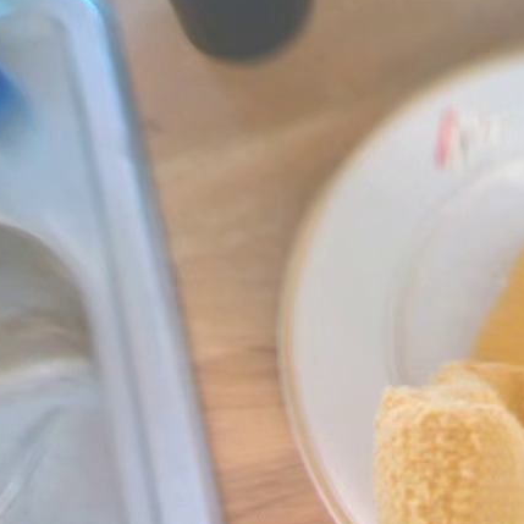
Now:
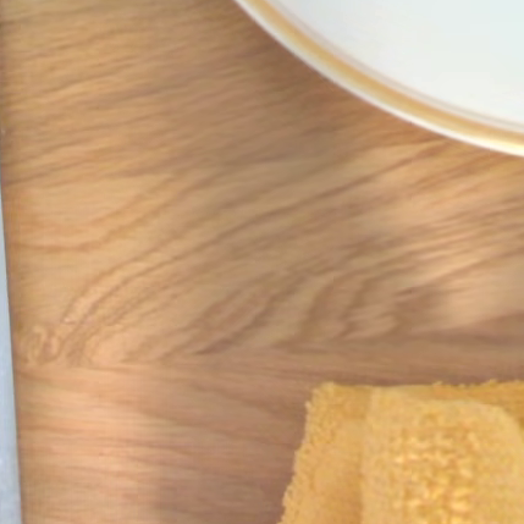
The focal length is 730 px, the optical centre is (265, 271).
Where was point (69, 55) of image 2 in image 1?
out of view
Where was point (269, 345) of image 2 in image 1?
out of view
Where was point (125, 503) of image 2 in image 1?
out of view
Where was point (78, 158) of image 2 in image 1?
out of view
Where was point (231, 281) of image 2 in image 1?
out of view
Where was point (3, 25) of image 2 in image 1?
out of view
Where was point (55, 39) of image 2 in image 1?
out of view
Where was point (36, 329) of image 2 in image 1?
out of view
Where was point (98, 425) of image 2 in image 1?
out of view
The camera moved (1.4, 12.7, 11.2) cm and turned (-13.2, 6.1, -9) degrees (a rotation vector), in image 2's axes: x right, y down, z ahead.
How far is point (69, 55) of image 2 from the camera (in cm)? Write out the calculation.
Same point in image 1: out of view, so can't triangulate
Estimated depth ≈ 20.3 cm
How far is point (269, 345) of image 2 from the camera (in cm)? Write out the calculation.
Same point in image 1: out of view, so can't triangulate
Estimated depth ≈ 19.5 cm
